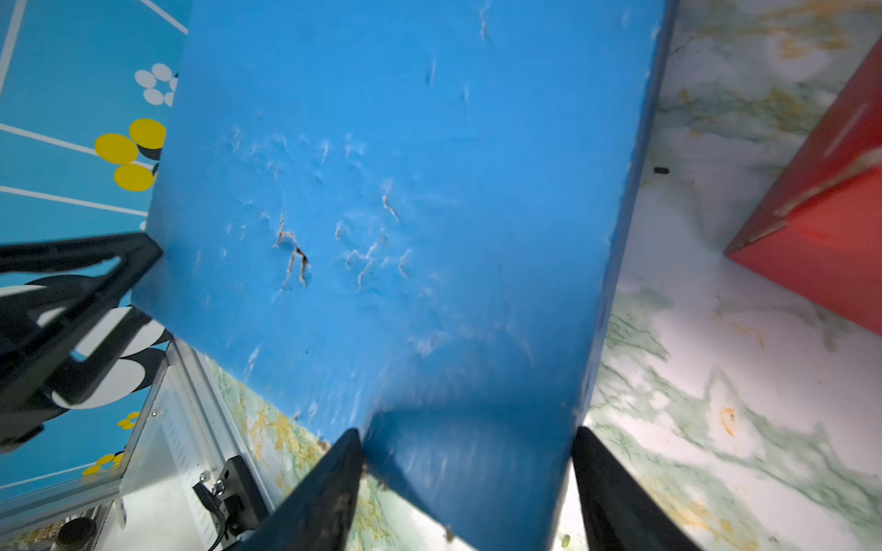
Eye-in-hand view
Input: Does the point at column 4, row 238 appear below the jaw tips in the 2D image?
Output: no
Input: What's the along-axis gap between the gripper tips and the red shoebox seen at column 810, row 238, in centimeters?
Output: 1.6 cm
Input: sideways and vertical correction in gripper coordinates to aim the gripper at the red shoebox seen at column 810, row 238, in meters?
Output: right by 0.095 m, up by 0.058 m
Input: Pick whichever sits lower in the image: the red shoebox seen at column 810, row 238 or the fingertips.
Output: the fingertips
